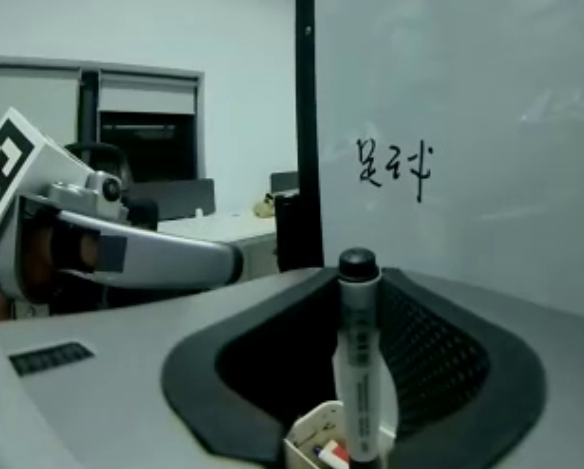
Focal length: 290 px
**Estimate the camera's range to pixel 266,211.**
about 1995 mm

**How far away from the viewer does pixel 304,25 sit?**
about 162 mm

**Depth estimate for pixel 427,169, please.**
about 122 mm

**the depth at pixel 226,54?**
about 1989 mm

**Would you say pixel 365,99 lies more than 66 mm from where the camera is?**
yep

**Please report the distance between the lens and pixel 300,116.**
about 187 mm

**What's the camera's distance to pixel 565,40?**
about 55 mm

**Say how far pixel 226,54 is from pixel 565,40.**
about 2428 mm

